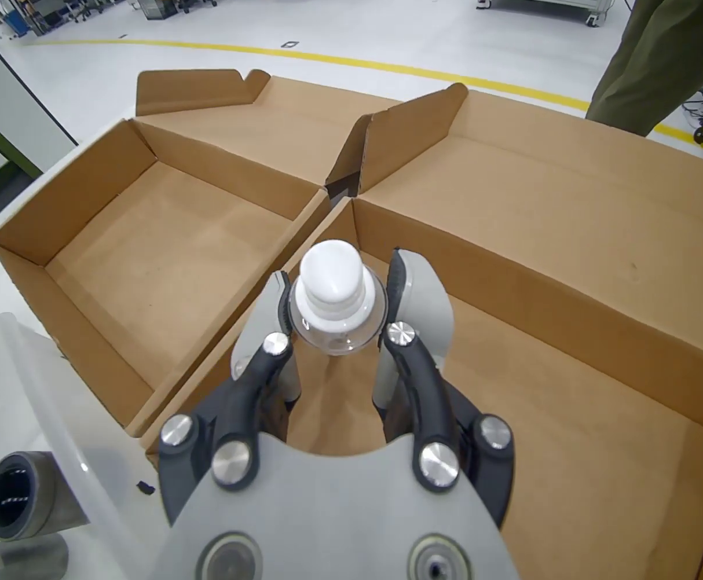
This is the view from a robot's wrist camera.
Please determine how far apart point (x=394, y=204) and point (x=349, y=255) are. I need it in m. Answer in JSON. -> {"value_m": 0.131}
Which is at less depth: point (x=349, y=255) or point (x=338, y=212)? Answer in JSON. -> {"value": "point (x=349, y=255)"}
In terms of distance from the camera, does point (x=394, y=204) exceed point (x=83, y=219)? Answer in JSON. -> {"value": false}
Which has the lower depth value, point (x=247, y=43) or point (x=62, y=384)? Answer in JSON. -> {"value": "point (x=62, y=384)"}
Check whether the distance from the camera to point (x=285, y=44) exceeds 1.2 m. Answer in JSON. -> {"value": true}
